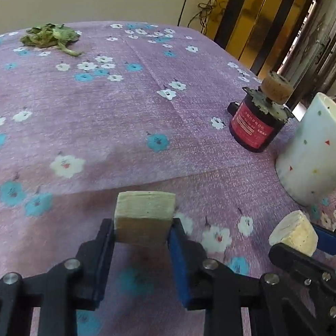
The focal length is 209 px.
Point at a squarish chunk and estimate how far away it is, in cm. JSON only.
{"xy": [145, 220], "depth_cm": 11.0}
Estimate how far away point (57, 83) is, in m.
0.233
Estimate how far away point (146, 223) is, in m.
0.111
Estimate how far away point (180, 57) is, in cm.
33.7
